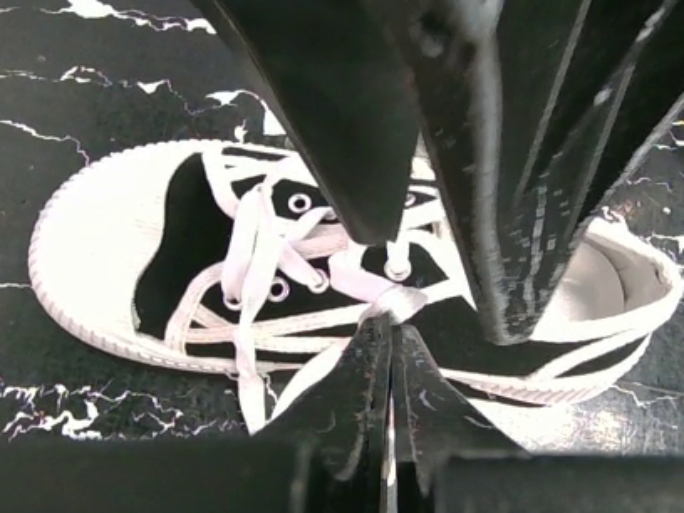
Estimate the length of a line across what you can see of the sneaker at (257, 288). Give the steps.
Actual size ≈ 22.8 cm
Edges: (29, 269), (662, 322)
Apparent size = √((662 − 29)² + (322 − 269)²) = 635 px
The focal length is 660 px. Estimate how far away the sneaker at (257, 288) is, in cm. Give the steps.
Depth = focal length × actual size ÷ apparent size = 660 × 22.8 ÷ 635 = 23.7 cm
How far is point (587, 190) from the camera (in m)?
0.128
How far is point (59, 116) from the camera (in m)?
0.290
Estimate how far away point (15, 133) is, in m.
0.285
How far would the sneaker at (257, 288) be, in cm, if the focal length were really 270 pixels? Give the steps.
Depth = focal length × actual size ÷ apparent size = 270 × 22.8 ÷ 635 = 9.7 cm
